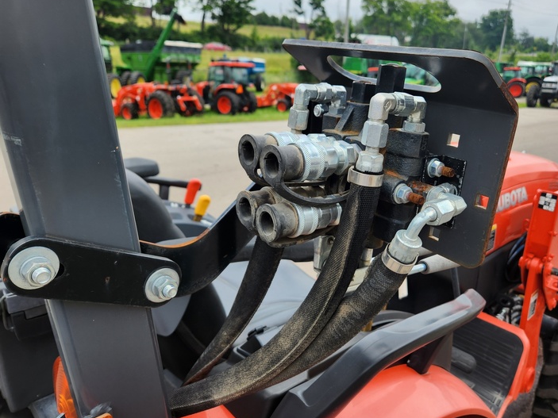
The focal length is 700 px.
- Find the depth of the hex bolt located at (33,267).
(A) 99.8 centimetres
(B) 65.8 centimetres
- (B) 65.8 centimetres
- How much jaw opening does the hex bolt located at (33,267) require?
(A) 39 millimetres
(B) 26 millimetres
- (A) 39 millimetres
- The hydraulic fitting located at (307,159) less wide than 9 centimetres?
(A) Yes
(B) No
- (A) Yes
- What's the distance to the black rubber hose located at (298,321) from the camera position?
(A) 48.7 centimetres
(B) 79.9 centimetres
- (B) 79.9 centimetres
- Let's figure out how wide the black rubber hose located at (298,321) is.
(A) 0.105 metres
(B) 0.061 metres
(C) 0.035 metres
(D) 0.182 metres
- (C) 0.035 metres
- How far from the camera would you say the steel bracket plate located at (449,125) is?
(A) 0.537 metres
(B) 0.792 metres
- (B) 0.792 metres
